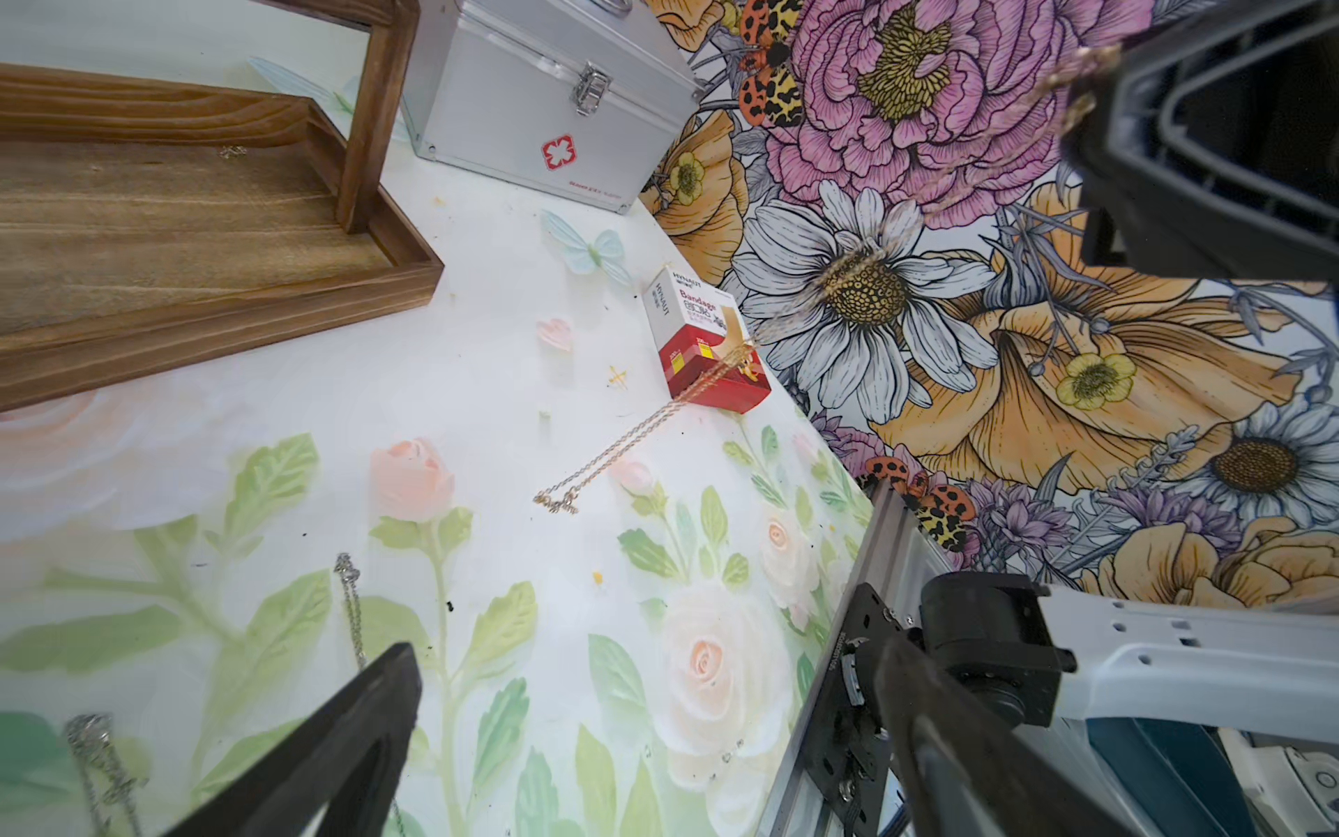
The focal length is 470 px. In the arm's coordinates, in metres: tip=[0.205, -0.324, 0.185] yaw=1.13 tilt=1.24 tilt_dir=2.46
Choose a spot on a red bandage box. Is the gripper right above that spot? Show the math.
Red bandage box: pixel (685, 306)
Going straight down, the gripper lands at: (420, 754)
Error right in the image ≈ 0.141 m
Error up in the image ≈ 0.356 m
Image right, in the arm's axes = (cos(yaw), sin(yaw)) = (cos(1.13), sin(1.13)) = (0.427, 0.904)
Image up, in the arm's axes = (-sin(yaw), cos(yaw)) = (-0.904, 0.427)
Move = error right × image right + error up × image up = 0.141 × (0.427, 0.904) + 0.356 × (-0.904, 0.427) = (-0.262, 0.279) m
New position = tip + move = (0.205, -0.324) + (-0.262, 0.279) = (-0.057, -0.045) m
Length of the move = √((-0.262)² + 0.279²) = 0.383 m
Lined up (within 0.02 m)? 0.383 ≥ 0.02, so no
